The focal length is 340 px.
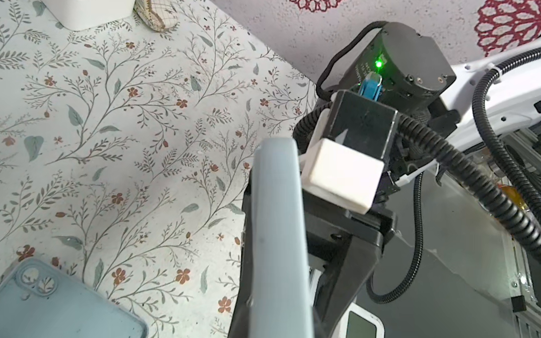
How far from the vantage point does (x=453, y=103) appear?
310mm

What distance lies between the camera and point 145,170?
18.64 inches

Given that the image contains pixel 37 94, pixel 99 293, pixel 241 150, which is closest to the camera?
pixel 99 293

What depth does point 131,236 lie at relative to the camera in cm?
43.0

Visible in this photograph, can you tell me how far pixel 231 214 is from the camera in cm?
50.7

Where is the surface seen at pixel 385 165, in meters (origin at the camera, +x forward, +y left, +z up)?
(0.149, -0.050, 0.002)

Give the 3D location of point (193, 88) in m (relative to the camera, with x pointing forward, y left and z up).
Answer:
(0.573, 0.134, 0.130)

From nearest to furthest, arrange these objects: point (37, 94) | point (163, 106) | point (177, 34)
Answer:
point (37, 94) < point (163, 106) < point (177, 34)

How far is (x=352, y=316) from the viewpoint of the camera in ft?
1.719

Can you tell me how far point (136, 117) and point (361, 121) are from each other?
1.401 ft

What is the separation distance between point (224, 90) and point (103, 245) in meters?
0.309

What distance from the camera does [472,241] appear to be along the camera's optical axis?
2.520ft

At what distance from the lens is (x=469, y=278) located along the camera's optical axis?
2.320 feet

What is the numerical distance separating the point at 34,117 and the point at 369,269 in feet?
1.448

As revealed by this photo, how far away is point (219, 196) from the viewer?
1.672 feet

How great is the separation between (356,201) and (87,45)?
52.3 cm

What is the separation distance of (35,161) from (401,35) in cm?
42.4

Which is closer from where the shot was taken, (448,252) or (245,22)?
(448,252)

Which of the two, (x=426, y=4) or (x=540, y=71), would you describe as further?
(x=426, y=4)

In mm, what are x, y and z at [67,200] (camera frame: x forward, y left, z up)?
(413, 241, -33)

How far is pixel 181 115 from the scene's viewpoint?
539mm

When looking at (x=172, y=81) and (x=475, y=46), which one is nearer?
(x=172, y=81)

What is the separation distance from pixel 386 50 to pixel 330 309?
15.6cm
